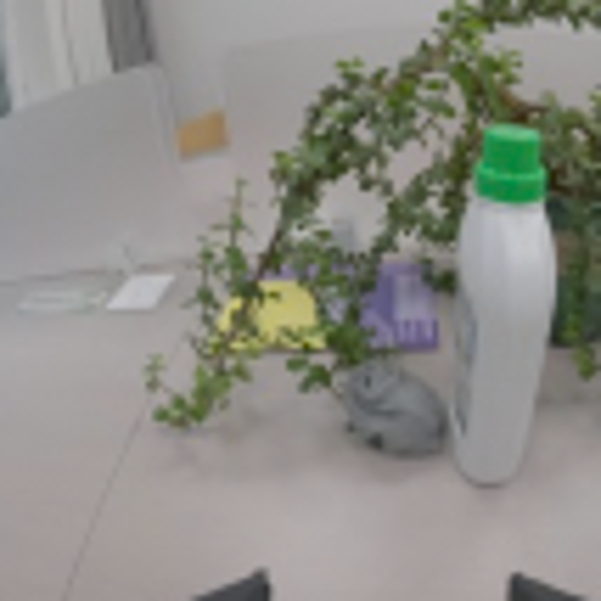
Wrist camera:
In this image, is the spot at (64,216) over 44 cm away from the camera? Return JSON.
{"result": true}
